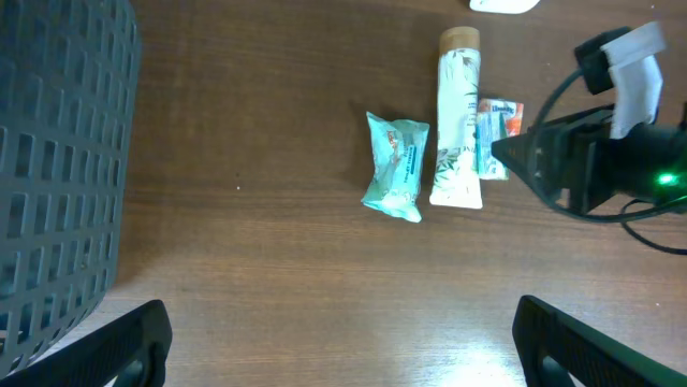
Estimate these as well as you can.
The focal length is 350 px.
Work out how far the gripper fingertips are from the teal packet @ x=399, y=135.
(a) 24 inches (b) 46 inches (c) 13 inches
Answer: (c) 13 inches
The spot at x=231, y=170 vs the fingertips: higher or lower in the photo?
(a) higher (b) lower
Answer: (a) higher
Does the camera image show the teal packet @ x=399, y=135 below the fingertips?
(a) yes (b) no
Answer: (b) no
